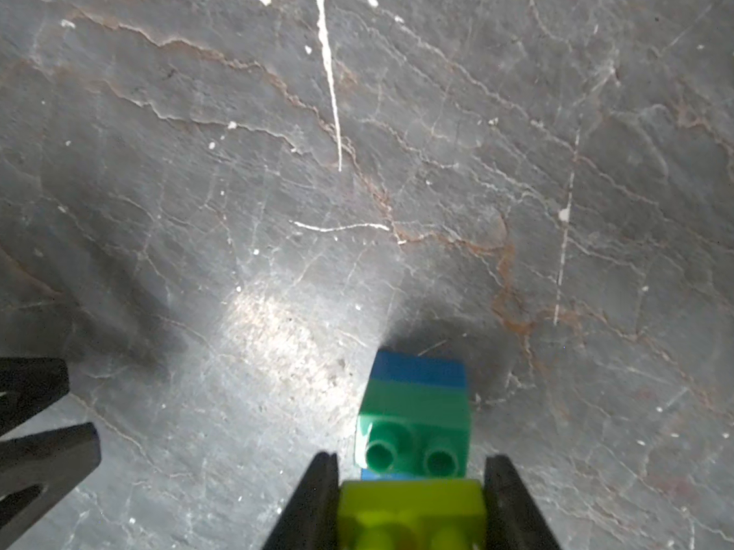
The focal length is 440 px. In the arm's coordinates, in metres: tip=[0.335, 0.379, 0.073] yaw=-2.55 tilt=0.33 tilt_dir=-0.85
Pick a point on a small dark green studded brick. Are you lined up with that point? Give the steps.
Small dark green studded brick: at (413, 427)
Spot straight below the gripper: (423, 474)
Gap right in the picture ≈ -0.004 m
Gap up in the picture ≈ -0.002 m
Picture right, in the arm's axes = (cos(yaw), sin(yaw)) = (cos(-2.55), sin(-2.55)) = (-0.830, -0.558)
Picture up, in the arm's axes = (-sin(yaw), cos(yaw)) = (0.558, -0.830)
Move = gap right × picture right + gap up × picture up = -0.004 × (-0.830, -0.558) + (-0.002) × (0.558, -0.830) = (0.002, 0.004) m
Target = tip + move = (0.335, 0.379) + (0.002, 0.004) = (0.337, 0.383) m
Length of the move = √(0.002² + 0.004²) = 0.004 m
Lined up (within 0.02 m)? 0.004 < 0.02, so yes
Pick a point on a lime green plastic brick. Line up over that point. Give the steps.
Lime green plastic brick: at (411, 536)
Spot straight below the gripper: (423, 474)
Gap right in the picture ≈ -0.002 m
Gap up in the picture ≈ 0.001 m
Picture right, in the arm's axes = (cos(yaw), sin(yaw)) = (cos(-2.55), sin(-2.55)) = (-0.830, -0.558)
Picture up, in the arm's axes = (-sin(yaw), cos(yaw)) = (0.558, -0.830)
Move = gap right × picture right + gap up × picture up = -0.002 × (-0.830, -0.558) + 0.001 × (0.558, -0.830) = (0.002, 0.000) m
Target = tip + move = (0.335, 0.379) + (0.002, 0.000) = (0.337, 0.379) m
Length of the move = √(0.002² + 0.000²) = 0.002 m
Lined up before moving (within 0.02 m)? 0.002 < 0.02, so yes
